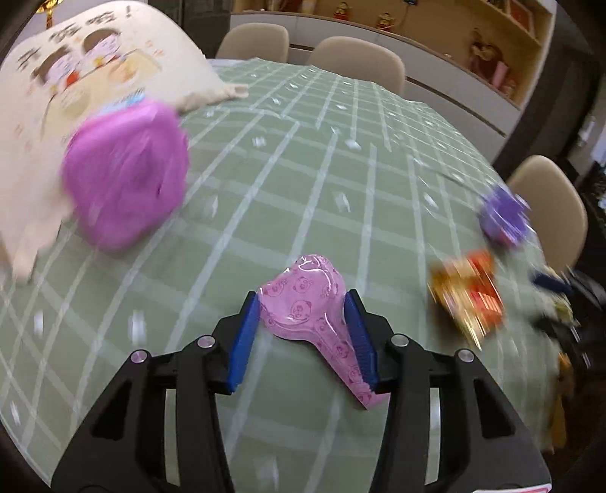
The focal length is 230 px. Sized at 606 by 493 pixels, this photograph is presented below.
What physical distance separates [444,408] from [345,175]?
0.645ft

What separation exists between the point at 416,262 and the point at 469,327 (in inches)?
2.62

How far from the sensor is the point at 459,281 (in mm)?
126

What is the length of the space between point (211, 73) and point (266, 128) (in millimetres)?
145

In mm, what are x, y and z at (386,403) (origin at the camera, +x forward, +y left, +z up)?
(100, -47, -90)

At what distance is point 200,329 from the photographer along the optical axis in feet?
0.363

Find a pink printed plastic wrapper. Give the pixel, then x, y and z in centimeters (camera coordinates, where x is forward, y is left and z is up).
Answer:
(303, 288), at (12.5, -0.1, -2.5)

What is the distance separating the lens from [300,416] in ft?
0.304

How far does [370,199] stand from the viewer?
0.194 meters

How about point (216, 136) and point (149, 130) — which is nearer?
point (149, 130)

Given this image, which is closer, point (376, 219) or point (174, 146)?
point (174, 146)

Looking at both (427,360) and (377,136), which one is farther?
(377,136)

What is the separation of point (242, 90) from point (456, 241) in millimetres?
360

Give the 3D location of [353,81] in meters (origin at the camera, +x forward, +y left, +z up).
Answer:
(0.468, -0.132, 0.400)

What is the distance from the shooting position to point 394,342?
0.234 ft

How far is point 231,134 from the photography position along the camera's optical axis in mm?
222

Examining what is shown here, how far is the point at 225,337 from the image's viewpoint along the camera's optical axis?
0.078 metres

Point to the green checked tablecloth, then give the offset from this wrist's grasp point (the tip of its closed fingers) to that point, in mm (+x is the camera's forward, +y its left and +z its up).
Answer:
(288, 197), offset (47, 10, 69)

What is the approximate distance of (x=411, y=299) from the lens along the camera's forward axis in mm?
142
